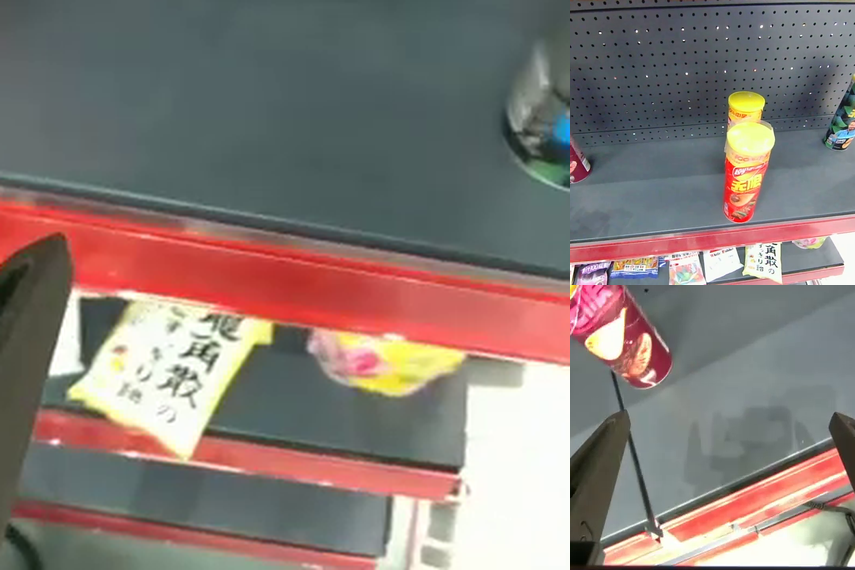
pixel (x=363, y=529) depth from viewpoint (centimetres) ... 102.6
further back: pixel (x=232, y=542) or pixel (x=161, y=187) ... pixel (x=232, y=542)
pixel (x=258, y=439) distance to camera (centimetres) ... 67.8
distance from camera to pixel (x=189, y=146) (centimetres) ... 30.7
